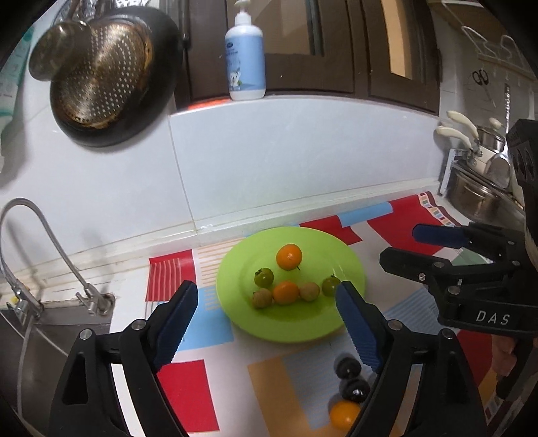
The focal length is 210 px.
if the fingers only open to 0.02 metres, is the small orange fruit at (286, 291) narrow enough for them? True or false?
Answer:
false
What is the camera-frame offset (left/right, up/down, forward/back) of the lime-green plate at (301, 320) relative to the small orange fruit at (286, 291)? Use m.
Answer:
0.018 metres right, 0.035 metres down, 0.016 metres back
